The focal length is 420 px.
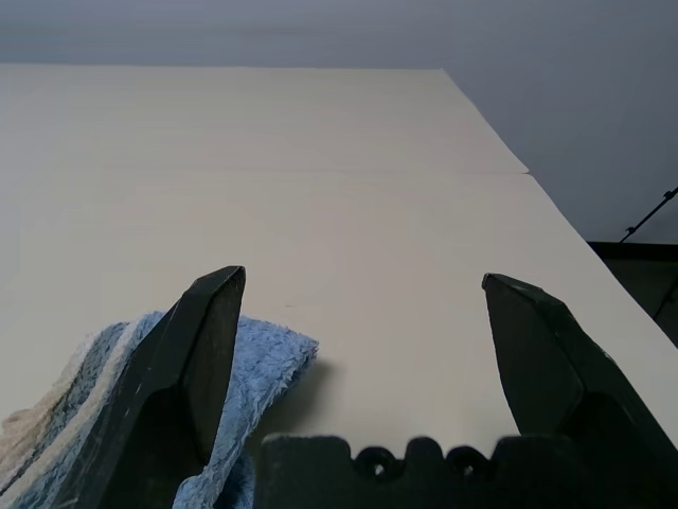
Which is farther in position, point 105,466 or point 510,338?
point 510,338

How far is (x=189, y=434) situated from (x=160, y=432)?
0.41 inches

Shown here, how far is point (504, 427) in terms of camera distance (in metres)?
0.196

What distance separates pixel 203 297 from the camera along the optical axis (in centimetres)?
9.4

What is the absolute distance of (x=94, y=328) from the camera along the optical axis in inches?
9.90

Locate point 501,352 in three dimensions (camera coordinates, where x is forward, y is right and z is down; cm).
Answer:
(11.1, 4.5, 2.6)

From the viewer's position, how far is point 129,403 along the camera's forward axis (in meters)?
0.068

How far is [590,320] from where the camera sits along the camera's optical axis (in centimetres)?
25.4

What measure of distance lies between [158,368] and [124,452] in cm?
1.6

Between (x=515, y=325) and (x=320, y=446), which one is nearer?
(x=320, y=446)

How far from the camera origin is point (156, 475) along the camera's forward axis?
7.1 cm

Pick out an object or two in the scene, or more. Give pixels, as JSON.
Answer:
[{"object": "rag", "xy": [265, 362]}]

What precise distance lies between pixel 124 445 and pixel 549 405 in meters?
0.079

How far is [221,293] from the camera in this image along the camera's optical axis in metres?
0.100

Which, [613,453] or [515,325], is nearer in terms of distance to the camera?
[613,453]

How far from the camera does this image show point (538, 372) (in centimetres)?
9.1

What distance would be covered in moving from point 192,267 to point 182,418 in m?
0.232

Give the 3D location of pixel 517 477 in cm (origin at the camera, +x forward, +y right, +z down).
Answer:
(5.7, 2.5, 3.1)
